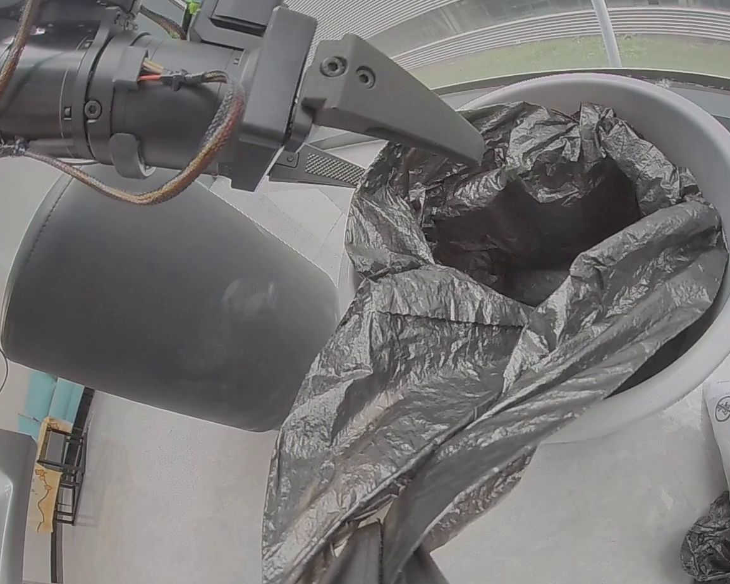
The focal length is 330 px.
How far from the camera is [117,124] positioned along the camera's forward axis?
100 millimetres

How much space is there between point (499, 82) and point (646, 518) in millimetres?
697

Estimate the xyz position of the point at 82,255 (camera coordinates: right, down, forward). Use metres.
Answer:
(-0.279, -0.048, 0.268)

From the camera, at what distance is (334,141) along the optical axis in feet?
2.986

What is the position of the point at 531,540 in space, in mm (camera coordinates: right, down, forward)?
(167, 238, 239)

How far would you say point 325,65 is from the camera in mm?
93

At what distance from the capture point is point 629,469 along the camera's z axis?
0.725 feet

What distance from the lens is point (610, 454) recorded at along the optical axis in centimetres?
24.0

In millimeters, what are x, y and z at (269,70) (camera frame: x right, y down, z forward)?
(-31, -73, 97)

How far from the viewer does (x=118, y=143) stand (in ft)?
0.340

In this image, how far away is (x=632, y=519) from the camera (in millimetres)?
195

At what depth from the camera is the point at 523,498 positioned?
0.266m

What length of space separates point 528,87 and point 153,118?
0.220m

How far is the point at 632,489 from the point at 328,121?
1.197 feet

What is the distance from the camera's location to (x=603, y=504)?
21.9cm
